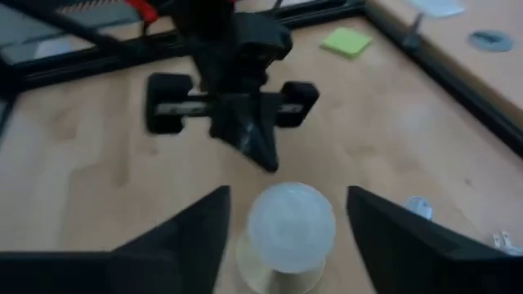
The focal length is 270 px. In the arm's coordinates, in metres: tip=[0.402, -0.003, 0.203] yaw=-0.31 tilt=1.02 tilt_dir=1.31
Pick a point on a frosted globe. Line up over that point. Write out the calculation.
Frosted globe: pixel (291, 229)
Going straight down, the gripper lands at: (290, 251)
Offset right in the picture ≈ 0.001 m
Offset up in the picture ≈ 0.012 m
Picture right, in the arm's axes = (cos(yaw), sin(yaw)) = (cos(-0.31), sin(-0.31)) = (0.952, -0.305)
Picture up, in the arm's axes = (-sin(yaw), cos(yaw)) = (0.305, 0.952)
Move = offset right * picture right + offset up * picture up = 0.001 * (0.952, -0.305) + 0.012 * (0.305, 0.952) = (0.005, 0.011) m
Goal = tip + move = (0.402, -0.003) + (0.005, 0.011) = (0.407, 0.008) m
Length of the move = sqrt(0.005^2 + 0.011^2) = 0.012 m
Already lined up (within 0.02 m)? 0.012 < 0.02, so yes
